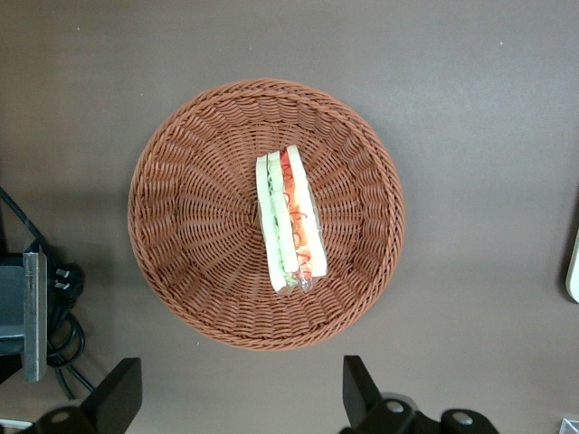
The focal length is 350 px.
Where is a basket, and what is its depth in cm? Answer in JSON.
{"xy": [181, 226], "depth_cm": 41.7}
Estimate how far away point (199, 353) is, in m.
0.467
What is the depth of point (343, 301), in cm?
39.9
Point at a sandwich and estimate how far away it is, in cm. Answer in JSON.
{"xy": [288, 221], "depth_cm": 31.5}
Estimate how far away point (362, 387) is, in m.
0.117
